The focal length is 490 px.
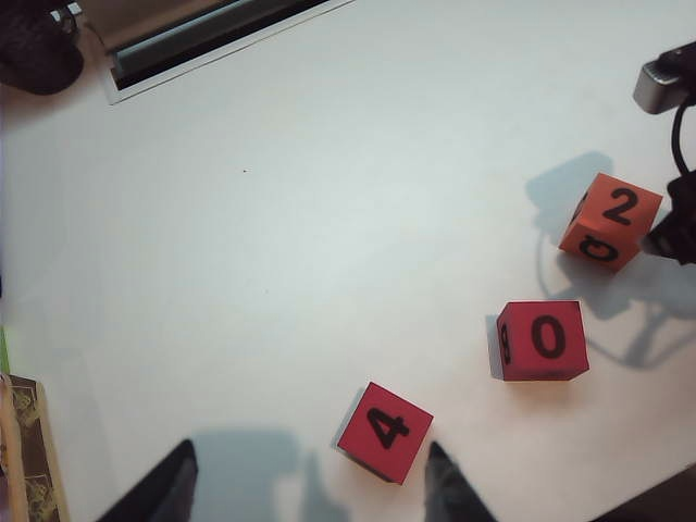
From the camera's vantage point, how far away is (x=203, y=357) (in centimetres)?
42.7

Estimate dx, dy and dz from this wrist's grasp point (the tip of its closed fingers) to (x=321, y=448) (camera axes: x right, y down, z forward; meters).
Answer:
(-0.019, 0.109, 0.295)

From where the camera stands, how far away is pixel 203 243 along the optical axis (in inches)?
18.48

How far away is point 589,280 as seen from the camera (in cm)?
42.0

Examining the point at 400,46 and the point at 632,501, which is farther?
the point at 400,46

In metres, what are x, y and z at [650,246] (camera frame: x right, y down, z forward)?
(0.196, -0.011, 0.331)

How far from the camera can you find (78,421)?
418 millimetres

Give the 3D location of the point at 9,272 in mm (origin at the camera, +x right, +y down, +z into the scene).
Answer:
(-336, 10, 478)

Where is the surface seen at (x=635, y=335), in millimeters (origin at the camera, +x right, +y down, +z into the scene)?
(224, 59, 399)

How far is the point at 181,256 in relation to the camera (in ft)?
1.529

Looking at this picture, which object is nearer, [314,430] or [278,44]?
[314,430]

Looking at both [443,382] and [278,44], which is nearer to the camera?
[443,382]

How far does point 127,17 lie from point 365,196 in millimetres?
371

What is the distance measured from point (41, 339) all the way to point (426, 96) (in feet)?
1.424

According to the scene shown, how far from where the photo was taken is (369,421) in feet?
1.137

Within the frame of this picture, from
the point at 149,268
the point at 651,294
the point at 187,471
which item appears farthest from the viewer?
the point at 149,268

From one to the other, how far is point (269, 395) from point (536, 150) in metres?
0.332

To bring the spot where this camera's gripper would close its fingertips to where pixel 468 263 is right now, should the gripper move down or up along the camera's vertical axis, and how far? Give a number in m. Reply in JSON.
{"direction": "up", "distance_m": 0.037}

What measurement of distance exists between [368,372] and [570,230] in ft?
0.659

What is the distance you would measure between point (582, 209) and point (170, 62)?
462mm

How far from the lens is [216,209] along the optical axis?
1.580 ft

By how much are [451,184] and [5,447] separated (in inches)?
16.64

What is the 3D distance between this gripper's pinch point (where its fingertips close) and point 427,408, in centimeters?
31.6

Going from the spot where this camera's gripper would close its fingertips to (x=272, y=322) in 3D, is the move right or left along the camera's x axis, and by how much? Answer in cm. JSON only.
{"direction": "left", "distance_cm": 6.5}

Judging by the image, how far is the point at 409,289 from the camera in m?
0.432

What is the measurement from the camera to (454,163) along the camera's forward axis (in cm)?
47.5

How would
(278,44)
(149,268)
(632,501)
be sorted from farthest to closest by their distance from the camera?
1. (278,44)
2. (149,268)
3. (632,501)
